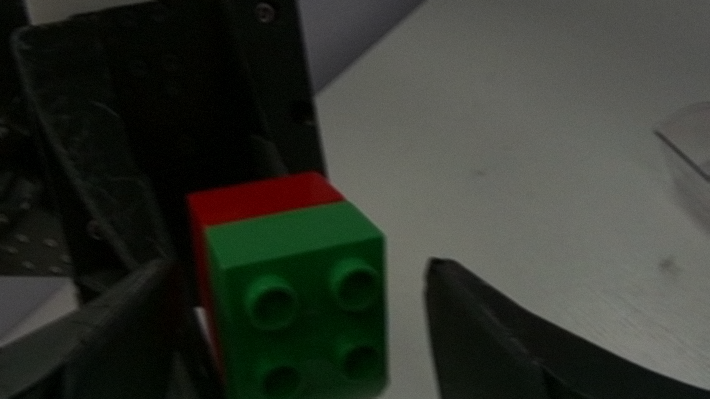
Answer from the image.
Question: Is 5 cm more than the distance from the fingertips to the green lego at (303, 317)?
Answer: yes

